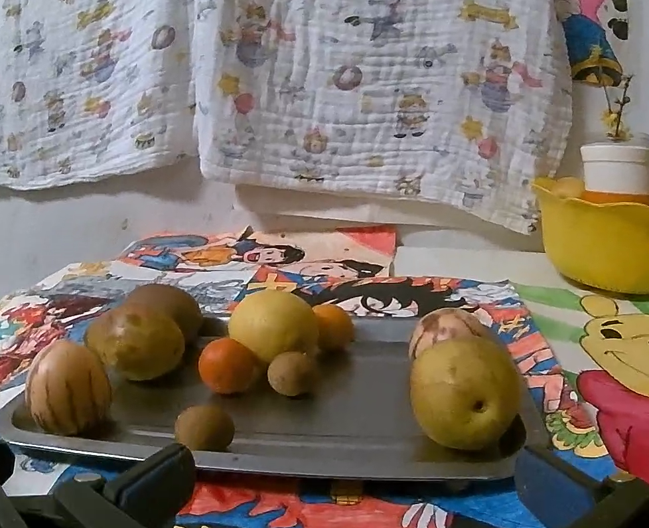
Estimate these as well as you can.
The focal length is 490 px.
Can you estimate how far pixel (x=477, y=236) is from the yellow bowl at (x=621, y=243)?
Approximately 230 millimeters.
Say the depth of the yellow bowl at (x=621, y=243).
The camera is 411 millimeters from the yellow bowl at (x=621, y=243).
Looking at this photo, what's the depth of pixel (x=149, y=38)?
It's roughly 618 millimeters from the lens.
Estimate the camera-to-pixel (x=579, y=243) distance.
Pixel (x=579, y=243) sits about 448 millimeters away.
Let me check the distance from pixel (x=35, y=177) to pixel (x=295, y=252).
I get 488 millimeters.
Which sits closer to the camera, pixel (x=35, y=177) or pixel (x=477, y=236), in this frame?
Pixel (x=477, y=236), by the look of it.
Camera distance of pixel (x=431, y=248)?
About 637 millimeters from the camera.
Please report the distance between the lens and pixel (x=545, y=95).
Looks like 528 millimeters.
